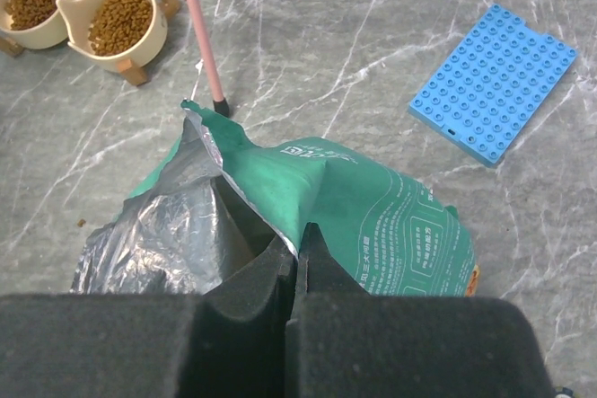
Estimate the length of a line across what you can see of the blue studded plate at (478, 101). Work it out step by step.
Real span ~ 12.7 cm
Edge pixels: (453, 51), (534, 112)
Span in pixels = sqrt((534 - 453)**2 + (112 - 51)**2) = 101 px
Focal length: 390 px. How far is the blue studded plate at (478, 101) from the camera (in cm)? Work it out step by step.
Distance from the camera = focal length * real span / span in pixels = 390 * 12.7 / 101 = 49.0 cm
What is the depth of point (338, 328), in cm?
3.2
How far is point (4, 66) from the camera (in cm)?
59.1
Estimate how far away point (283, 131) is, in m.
0.522
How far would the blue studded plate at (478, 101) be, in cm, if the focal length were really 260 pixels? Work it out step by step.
Distance from the camera = focal length * real span / span in pixels = 260 * 12.7 / 101 = 32.7 cm
